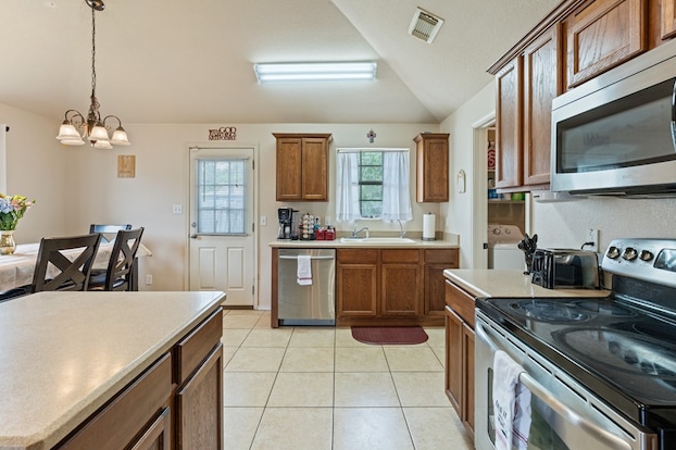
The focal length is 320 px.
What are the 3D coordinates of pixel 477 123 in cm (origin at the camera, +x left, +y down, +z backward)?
(-129, -94, -298)

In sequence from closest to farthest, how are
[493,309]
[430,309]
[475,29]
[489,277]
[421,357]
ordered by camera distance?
1. [493,309]
2. [489,277]
3. [475,29]
4. [421,357]
5. [430,309]

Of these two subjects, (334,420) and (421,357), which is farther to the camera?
(421,357)

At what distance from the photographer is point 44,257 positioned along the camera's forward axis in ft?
6.48

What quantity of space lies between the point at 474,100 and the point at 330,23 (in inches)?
59.1

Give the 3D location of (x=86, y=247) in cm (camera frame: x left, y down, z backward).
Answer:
(176, 16, -223)

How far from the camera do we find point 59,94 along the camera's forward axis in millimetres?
3614

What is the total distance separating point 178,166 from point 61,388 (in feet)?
13.1

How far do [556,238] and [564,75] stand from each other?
904 millimetres

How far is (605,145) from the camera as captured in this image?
3.74 feet

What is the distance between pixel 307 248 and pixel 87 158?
128 inches

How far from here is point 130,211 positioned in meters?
4.20

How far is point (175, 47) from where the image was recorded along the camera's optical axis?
3092 millimetres

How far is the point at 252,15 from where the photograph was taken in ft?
9.15

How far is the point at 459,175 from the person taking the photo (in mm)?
3413

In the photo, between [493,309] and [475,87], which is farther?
[475,87]

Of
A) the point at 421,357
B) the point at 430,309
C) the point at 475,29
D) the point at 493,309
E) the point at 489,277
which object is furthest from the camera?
the point at 430,309

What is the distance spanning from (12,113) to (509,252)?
18.2 feet

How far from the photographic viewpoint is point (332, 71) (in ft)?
10.9

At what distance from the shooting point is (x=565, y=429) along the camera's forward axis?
0.84 meters

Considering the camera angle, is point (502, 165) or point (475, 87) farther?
point (475, 87)

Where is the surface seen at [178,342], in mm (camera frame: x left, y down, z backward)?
(501, 371, -1006)

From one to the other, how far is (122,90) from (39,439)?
414cm
